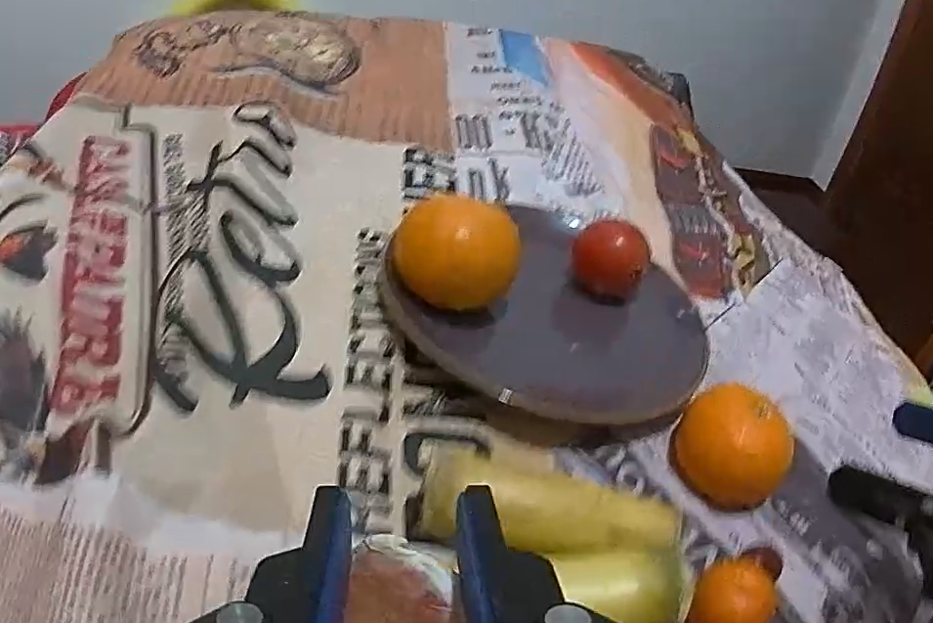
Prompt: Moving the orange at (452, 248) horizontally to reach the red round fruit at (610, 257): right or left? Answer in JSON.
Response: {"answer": "right"}

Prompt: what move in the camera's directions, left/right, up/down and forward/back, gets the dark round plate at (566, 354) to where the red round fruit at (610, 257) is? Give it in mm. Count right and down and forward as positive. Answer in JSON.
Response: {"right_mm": 34, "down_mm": -57, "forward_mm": 21}

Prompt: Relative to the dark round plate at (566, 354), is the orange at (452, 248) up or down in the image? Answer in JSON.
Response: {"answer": "up"}

